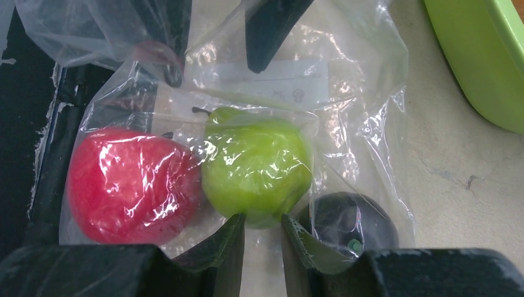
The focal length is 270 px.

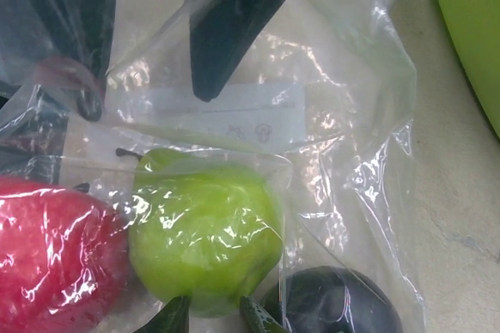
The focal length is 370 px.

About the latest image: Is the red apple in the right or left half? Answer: Left
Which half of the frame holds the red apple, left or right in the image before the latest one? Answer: Left
